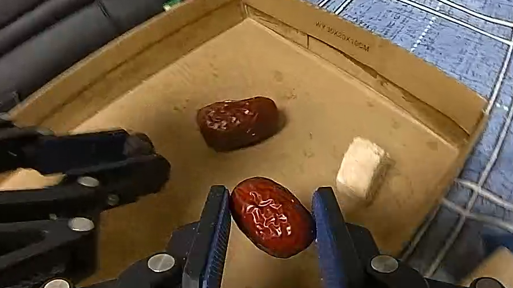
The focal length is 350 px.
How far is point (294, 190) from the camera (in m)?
0.174
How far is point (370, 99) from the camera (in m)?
0.210
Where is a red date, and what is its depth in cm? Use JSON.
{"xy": [271, 216], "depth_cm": 10.9}
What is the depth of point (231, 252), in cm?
15.6
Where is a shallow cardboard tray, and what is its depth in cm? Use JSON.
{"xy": [245, 39], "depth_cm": 26.6}
